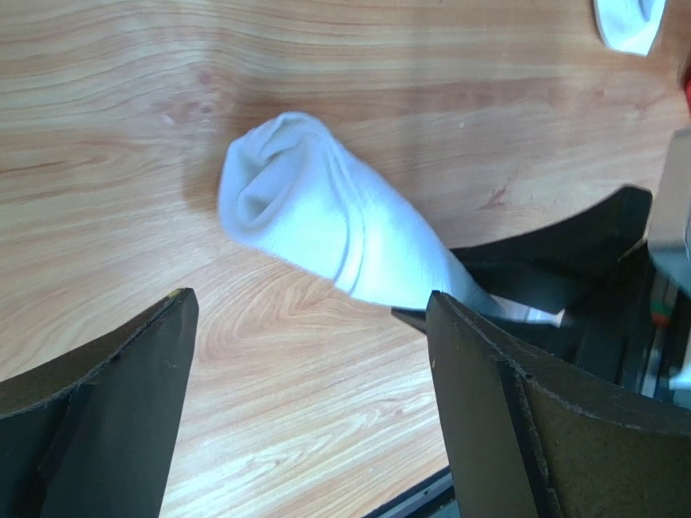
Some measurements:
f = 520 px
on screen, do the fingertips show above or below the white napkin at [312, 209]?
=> below
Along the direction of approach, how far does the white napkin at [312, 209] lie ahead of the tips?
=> 4.5 cm
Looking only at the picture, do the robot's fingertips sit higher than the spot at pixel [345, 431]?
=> yes
